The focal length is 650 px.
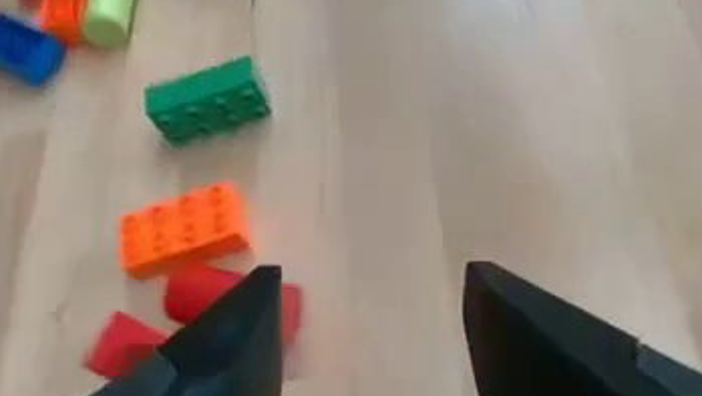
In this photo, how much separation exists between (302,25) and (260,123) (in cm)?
7.4

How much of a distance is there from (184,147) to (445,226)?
15.9 cm

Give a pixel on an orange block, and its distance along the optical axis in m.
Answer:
(186, 224), 0.324 m

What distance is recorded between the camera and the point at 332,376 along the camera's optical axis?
0.295 meters

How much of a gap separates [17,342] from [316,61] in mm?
228

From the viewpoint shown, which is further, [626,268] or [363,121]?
[363,121]

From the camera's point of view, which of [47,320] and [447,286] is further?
[47,320]

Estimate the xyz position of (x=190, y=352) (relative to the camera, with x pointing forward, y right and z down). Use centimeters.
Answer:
(7.1, -1.8, 1.7)

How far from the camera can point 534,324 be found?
0.276 ft

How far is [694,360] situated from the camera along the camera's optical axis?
269 millimetres

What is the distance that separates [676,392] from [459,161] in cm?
27.1

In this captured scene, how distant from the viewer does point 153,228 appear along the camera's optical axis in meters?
0.330

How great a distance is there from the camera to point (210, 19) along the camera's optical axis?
421mm

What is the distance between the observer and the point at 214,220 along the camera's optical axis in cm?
32.2

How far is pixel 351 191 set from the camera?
0.339 metres

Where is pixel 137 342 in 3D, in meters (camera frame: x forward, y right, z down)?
(0.290, -0.097, 0.065)

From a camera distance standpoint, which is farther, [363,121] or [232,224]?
[363,121]

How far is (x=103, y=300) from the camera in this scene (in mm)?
338
